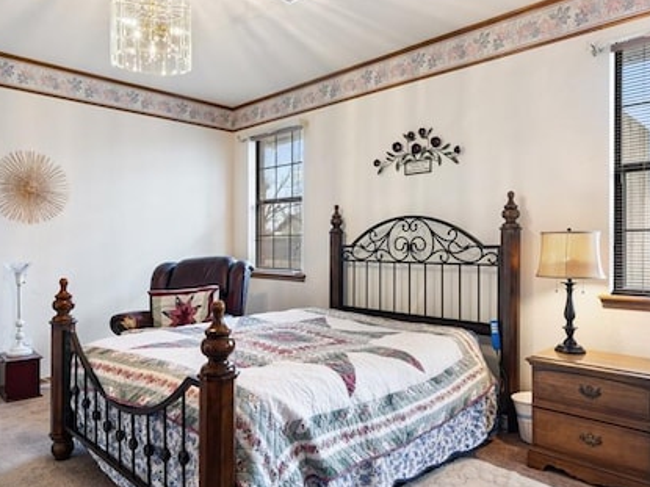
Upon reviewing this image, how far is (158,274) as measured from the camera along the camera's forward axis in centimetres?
456

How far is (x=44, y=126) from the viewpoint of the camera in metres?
4.30

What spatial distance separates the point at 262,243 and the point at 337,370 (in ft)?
10.9

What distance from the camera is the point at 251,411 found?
6.00 feet

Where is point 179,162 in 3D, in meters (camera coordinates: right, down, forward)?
(-1.49, -0.83, 5.16)

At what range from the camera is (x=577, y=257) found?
8.77 ft

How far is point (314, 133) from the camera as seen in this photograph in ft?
15.5

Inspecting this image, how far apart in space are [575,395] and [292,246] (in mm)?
3052

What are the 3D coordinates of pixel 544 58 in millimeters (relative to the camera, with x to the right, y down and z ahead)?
(1384, -1167, 3168)

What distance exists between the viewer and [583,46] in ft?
9.86

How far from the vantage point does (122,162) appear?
15.6 ft

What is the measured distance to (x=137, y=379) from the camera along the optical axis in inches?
89.4

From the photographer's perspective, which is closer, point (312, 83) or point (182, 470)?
point (182, 470)

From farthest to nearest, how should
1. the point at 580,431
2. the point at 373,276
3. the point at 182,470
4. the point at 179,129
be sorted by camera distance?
the point at 179,129
the point at 373,276
the point at 580,431
the point at 182,470

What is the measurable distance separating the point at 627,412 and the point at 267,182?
12.8 ft

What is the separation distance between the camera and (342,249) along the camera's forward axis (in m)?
4.33

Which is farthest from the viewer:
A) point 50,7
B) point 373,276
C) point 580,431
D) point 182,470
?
point 373,276

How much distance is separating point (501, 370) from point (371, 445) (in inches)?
53.2

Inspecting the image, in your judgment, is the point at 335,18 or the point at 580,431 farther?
the point at 335,18

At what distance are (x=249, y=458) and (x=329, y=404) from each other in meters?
0.43

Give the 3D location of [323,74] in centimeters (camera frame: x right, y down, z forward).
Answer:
(-1, -152, 452)

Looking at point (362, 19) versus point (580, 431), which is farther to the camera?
point (362, 19)

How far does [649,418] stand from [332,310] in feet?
7.36
